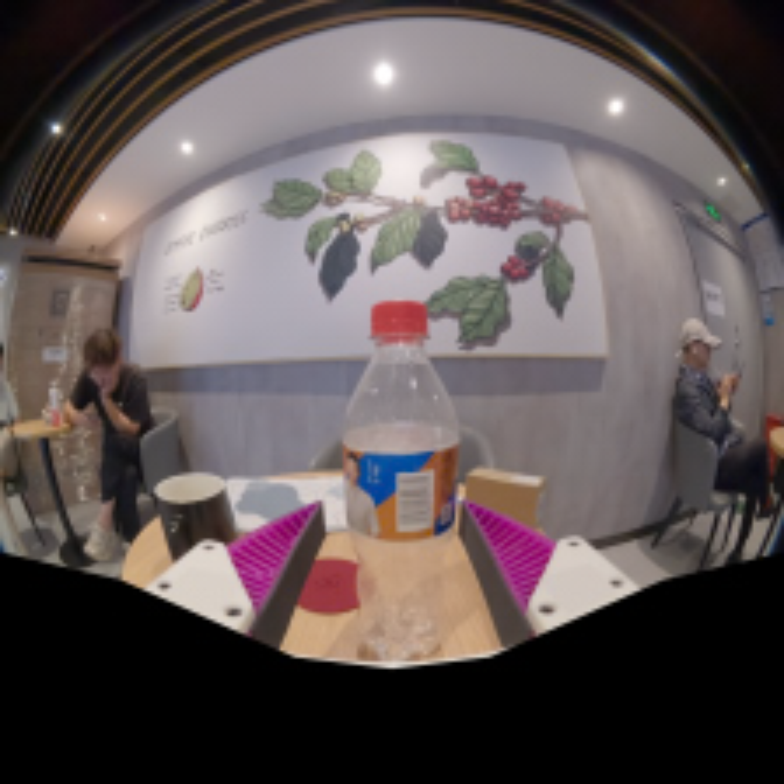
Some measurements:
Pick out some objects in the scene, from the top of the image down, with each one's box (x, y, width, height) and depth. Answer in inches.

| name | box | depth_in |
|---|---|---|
| coffee plant wall picture | [130, 133, 476, 235] | 52.6 |
| gray chair | [140, 406, 42, 91] | 51.8 |
| gray chair | [308, 427, 186, 56] | 40.6 |
| brown cardboard box | [466, 469, 80, 63] | 13.8 |
| black mug | [154, 472, 80, 88] | 9.3 |
| white paper | [228, 476, 118, 56] | 17.6 |
| round wooden table | [122, 518, 378, 144] | 8.1 |
| red coaster | [298, 560, 62, 52] | 10.1 |

